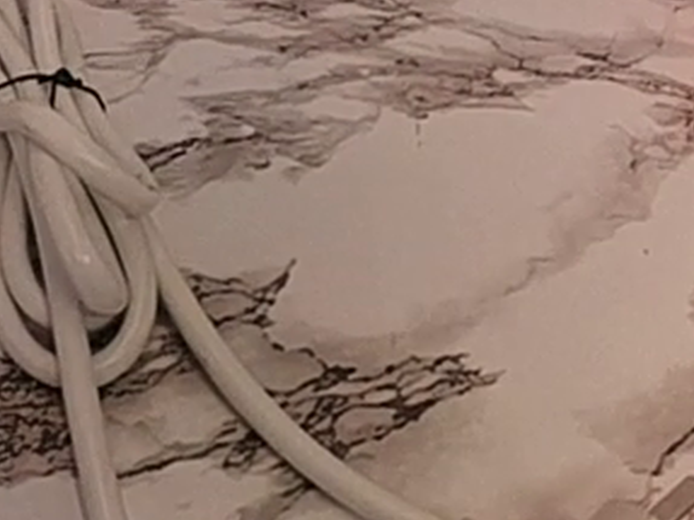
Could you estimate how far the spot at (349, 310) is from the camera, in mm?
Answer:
201 mm
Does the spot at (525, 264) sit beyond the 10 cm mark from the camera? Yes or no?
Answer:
Yes
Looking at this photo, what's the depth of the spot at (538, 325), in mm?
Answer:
210 mm
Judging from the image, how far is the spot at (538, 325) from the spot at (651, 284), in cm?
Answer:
4.6 cm
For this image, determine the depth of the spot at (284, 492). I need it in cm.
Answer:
16.4 cm
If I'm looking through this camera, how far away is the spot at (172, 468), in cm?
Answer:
16.2 cm
